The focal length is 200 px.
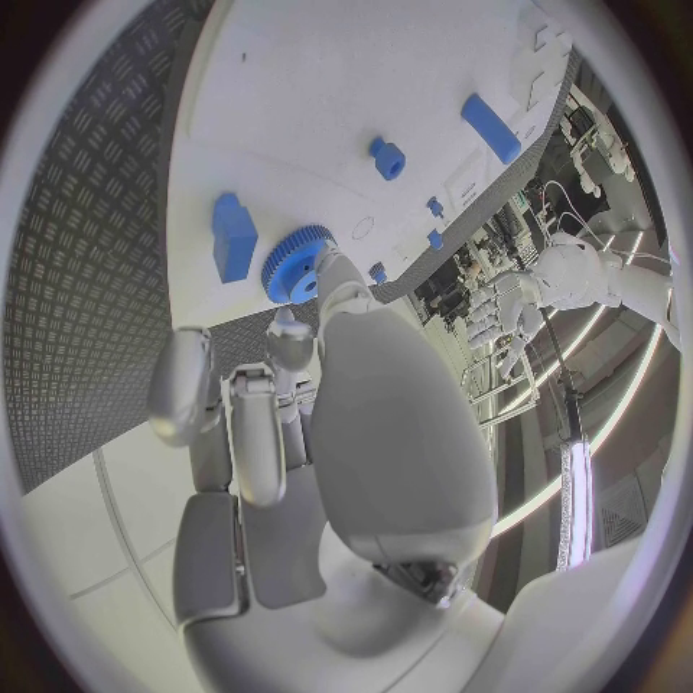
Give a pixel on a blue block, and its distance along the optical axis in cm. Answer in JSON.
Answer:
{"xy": [231, 236], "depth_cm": 6.0}

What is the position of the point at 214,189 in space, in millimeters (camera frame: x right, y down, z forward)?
(-54, -54, 64)

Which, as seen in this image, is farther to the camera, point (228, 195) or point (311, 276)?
point (311, 276)

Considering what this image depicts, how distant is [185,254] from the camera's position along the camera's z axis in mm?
79

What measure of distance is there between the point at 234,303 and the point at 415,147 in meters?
0.17

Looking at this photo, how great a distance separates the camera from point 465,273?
5.669 ft

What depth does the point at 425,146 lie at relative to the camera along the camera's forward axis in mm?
105

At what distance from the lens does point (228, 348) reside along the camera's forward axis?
208mm

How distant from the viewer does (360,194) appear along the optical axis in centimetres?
12.2

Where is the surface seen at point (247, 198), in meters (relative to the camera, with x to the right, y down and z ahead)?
(-0.044, -0.056, 0.077)

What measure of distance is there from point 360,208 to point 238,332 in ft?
0.52

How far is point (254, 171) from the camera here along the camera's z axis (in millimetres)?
68

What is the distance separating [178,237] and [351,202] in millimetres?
110

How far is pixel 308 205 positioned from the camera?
0.11m

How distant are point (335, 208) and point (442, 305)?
210.6cm

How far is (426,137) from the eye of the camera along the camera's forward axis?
0.10 m

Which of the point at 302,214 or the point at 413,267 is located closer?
the point at 302,214

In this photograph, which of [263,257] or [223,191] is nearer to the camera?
[223,191]
